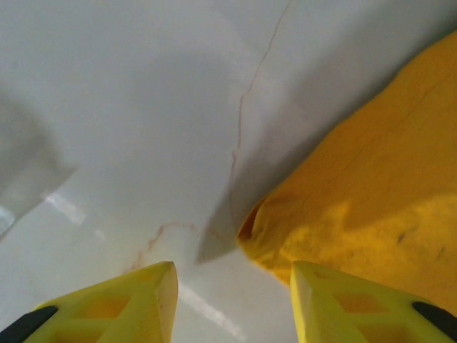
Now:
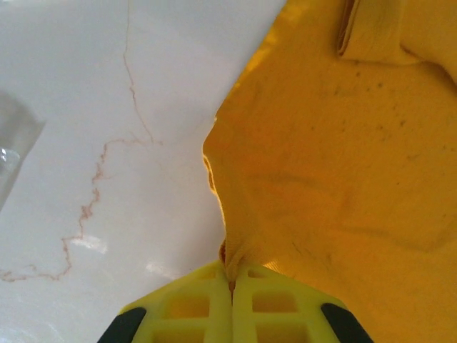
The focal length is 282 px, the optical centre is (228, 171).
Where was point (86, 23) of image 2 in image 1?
[202, 25]
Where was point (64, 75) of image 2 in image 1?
[133, 101]
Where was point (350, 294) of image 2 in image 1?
out of view
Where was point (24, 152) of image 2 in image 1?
[23, 208]
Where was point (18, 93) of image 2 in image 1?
[42, 109]
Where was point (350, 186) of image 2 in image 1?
out of view
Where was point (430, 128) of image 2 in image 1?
out of view
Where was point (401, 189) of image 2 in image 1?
out of view
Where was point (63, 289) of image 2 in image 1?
out of view
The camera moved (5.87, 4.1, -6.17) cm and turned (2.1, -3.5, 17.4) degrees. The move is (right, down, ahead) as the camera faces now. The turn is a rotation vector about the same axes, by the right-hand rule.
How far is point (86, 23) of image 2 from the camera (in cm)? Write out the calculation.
In image 1: (202, 25)
Lens distortion: small
Corrected for the turn = (202, 25) rotated by (-2.1, 3.5, -17.4) degrees = (180, 50)
Disparity in x = 180 - 86 = 94 px
Pixels from centre = 180 - 228 = -48 px
Depth = (focal length * move right - pixels from centre * move ahead) / disparity = (282 * 5.87 - (-48) * (-6.17)) / 94 = (1655.34 - 296.16) / 94 = 1359.18 / 94 = 14.5 cm
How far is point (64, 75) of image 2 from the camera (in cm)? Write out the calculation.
In image 1: (133, 101)
Lens distortion: small
Corrected for the turn = (133, 101) rotated by (-2.1, 3.5, -17.4) degrees = (138, 141)
Disparity in x = 138 - 64 = 74 px
Pixels from centre = 138 - 228 = -90 px
Depth = (focal length * move right - pixels from centre * move ahead) / disparity = (282 * 5.87 - (-90) * (-6.17)) / 74 = (1655.34 - 555.3) / 74 = 1100.04 / 74 = 14.9 cm
